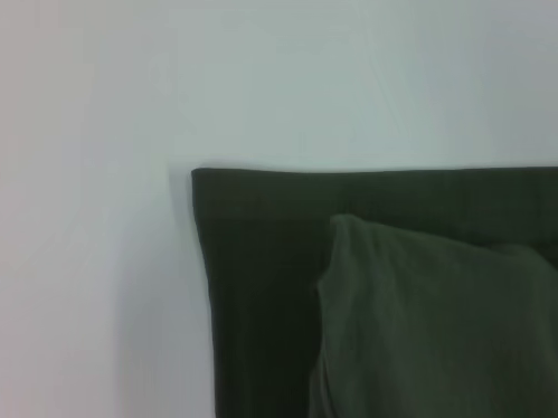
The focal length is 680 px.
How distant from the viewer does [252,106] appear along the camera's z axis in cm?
28.5

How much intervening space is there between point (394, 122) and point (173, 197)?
100 millimetres

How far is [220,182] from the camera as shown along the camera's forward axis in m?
0.267

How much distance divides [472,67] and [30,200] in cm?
19.8

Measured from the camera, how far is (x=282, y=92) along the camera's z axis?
290mm

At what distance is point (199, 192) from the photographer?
26.4 cm

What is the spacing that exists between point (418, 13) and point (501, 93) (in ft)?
0.175

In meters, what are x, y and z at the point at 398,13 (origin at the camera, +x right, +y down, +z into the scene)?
(0.055, -0.091, 0.316)

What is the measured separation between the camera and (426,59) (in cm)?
30.8

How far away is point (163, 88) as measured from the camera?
11.10 inches

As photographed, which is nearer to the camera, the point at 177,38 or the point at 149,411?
the point at 149,411

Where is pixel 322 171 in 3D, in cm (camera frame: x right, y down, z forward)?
(1.8, -1.5, 27.8)

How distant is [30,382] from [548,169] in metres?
0.223

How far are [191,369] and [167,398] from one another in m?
0.013

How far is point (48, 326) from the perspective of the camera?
0.781ft

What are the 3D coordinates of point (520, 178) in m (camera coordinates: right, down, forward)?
(0.102, -0.013, 0.292)

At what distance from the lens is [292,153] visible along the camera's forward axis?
0.279m

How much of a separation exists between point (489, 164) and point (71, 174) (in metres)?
0.172

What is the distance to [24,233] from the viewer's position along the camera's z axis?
0.250 metres
